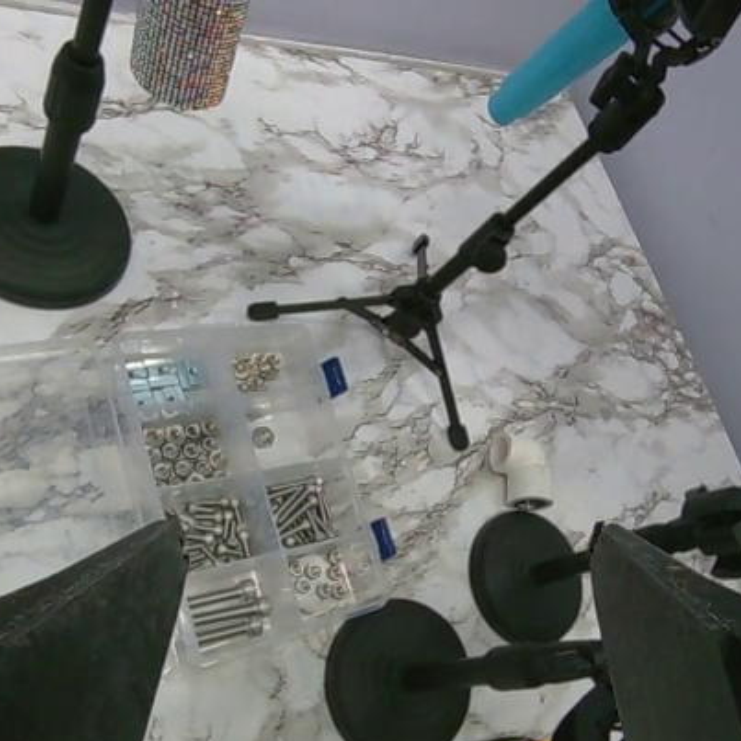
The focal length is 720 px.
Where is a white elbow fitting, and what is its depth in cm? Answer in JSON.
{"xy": [515, 458], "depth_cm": 58.4}
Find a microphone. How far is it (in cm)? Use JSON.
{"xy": [184, 37], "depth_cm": 27.3}
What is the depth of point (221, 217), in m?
0.537
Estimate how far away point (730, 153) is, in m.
0.800
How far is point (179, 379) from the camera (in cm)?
46.7
